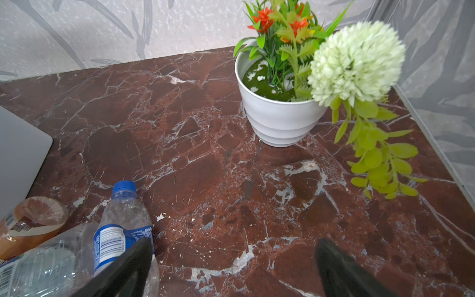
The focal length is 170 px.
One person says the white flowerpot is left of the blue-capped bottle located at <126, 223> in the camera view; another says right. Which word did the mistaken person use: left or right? left
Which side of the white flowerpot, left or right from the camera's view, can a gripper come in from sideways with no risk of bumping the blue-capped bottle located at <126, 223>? right
